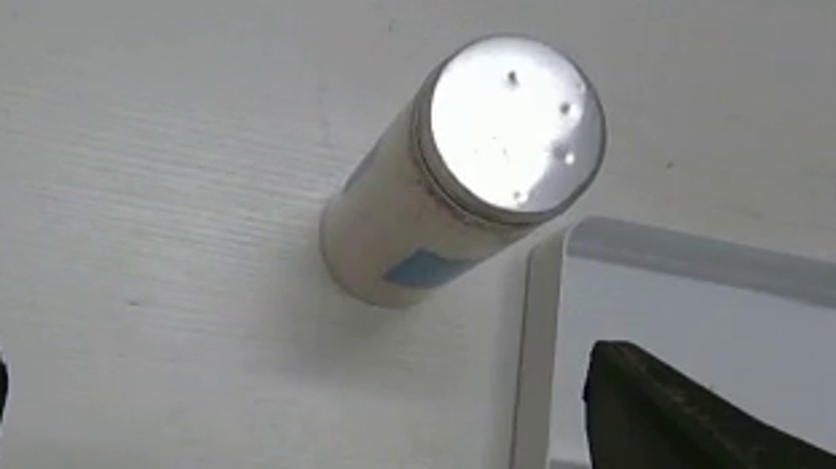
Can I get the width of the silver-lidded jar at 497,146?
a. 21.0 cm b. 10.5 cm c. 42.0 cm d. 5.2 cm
d. 5.2 cm
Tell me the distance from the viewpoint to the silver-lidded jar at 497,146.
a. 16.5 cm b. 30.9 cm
b. 30.9 cm
